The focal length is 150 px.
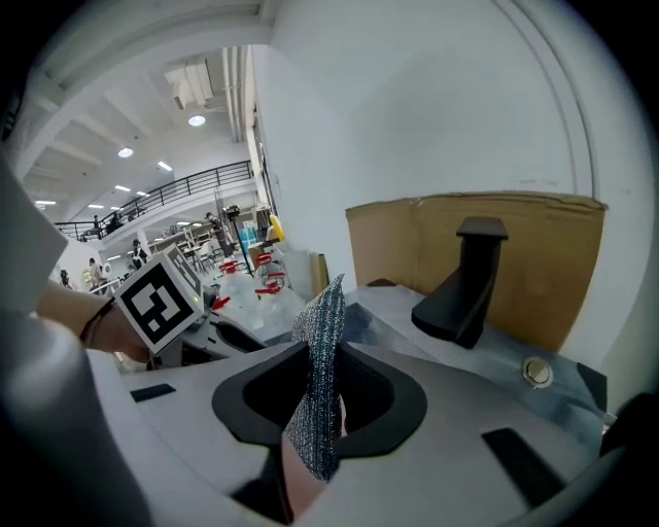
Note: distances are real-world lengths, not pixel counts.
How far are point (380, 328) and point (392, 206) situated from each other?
10.82 inches

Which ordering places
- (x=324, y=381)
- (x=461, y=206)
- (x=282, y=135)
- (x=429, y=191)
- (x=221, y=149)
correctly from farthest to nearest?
1. (x=221, y=149)
2. (x=282, y=135)
3. (x=429, y=191)
4. (x=461, y=206)
5. (x=324, y=381)

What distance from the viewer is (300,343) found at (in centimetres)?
9.8

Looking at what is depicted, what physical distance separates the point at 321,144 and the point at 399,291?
0.643 m

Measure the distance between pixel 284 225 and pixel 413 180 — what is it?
67.06 inches

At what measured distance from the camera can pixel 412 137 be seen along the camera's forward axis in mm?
250

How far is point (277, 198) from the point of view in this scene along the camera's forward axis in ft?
5.748

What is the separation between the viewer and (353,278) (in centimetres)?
66.7

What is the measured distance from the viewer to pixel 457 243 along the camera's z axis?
227mm

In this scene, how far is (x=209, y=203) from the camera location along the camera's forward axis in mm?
4558

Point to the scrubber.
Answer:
(320,310)

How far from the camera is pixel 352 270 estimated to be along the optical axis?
0.649 m

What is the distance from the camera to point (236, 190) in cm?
479.0

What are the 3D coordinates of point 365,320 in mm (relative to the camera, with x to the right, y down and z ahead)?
(80, 126, 324)

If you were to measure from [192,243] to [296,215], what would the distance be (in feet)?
18.520

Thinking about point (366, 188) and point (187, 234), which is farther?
point (187, 234)

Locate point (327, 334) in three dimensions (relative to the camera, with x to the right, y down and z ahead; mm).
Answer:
(0, 46, 97)

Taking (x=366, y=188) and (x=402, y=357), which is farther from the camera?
(x=366, y=188)
